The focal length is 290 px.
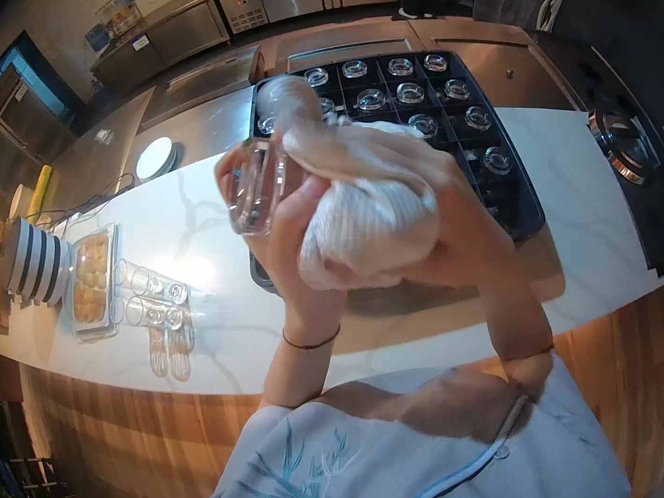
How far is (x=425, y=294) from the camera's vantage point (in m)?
0.484

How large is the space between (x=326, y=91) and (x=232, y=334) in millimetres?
561

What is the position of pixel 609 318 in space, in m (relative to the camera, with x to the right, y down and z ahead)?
(1.658, 0.431, 1.105)

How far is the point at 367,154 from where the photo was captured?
0.118 m

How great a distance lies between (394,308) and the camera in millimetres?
508

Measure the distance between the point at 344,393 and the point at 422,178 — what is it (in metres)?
0.312

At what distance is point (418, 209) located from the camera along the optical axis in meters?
0.114

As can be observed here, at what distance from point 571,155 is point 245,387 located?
3.227 ft

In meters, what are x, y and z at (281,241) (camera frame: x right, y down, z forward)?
(-0.024, -0.004, 0.137)

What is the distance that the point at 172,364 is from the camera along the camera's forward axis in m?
0.572

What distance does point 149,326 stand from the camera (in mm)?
618

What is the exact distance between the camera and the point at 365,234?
111mm

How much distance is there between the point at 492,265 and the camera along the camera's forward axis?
166mm

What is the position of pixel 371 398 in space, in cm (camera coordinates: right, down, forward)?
(4.4, 18.5, 32.4)

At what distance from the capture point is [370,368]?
487 millimetres
